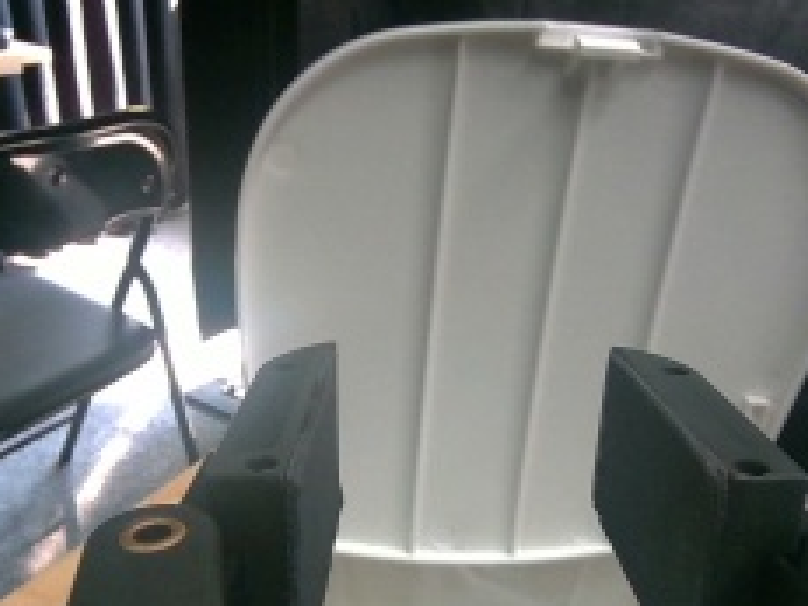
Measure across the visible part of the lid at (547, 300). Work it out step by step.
Actual size ~ 15.5 cm
Edges: (547, 26), (547, 558)
Apparent size = 558 - 26 = 532 px
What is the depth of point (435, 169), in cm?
18.8
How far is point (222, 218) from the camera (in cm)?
153.3
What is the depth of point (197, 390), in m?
1.816
